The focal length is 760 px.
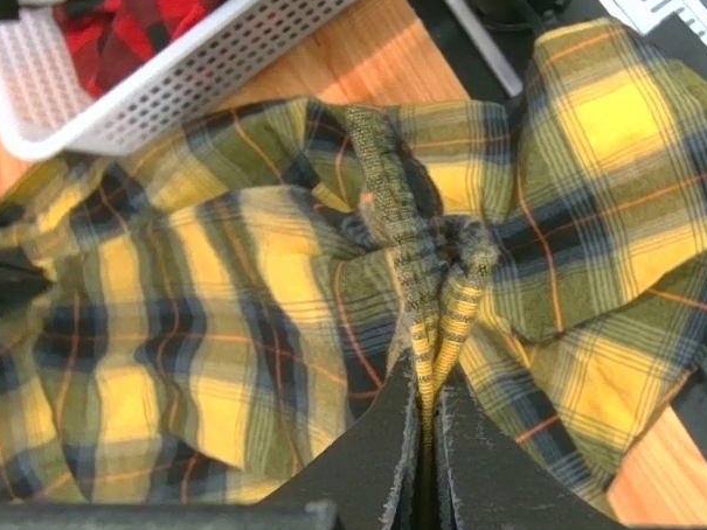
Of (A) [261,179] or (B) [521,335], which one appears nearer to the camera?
(B) [521,335]

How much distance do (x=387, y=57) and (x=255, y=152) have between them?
0.389 ft

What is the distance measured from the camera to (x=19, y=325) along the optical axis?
61.4 centimetres

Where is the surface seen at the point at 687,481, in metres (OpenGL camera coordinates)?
(0.185, -0.120, -0.400)

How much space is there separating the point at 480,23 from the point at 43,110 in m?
0.32

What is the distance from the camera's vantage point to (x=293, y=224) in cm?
50.8

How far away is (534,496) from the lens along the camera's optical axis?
0.264 feet

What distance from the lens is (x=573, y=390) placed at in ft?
1.41

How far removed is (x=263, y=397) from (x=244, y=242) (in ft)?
0.35

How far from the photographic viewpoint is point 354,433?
103 mm

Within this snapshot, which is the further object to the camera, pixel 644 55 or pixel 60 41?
pixel 60 41

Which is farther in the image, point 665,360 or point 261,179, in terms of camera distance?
point 261,179

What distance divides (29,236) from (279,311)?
24.4 cm

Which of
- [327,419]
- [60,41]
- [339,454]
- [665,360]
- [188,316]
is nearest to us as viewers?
[339,454]

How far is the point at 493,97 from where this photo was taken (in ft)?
1.68

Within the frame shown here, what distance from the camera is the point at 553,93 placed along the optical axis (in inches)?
17.78

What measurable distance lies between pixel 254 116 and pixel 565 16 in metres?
0.22

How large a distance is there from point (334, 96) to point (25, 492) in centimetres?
37.6

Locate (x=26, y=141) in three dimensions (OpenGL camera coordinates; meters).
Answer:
(-0.218, 0.083, -0.535)

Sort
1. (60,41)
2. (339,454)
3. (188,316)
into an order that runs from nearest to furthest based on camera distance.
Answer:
(339,454) → (188,316) → (60,41)

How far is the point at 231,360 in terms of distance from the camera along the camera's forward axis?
0.54 m

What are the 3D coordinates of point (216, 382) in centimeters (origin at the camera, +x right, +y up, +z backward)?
(-9.4, -8.2, -54.3)

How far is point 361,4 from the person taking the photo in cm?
57.7
